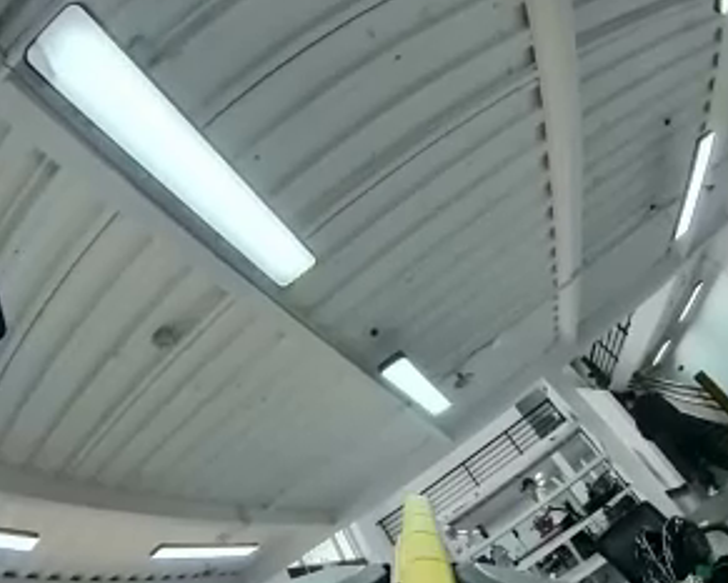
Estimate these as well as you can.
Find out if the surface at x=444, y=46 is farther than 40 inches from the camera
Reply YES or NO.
YES
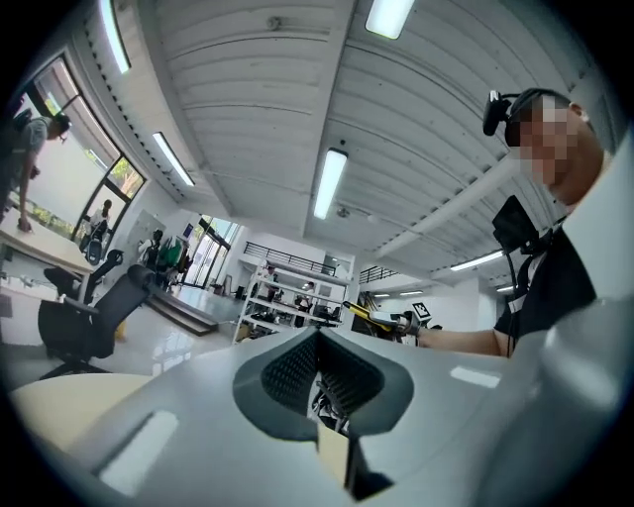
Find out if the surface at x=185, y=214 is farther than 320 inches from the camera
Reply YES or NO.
NO
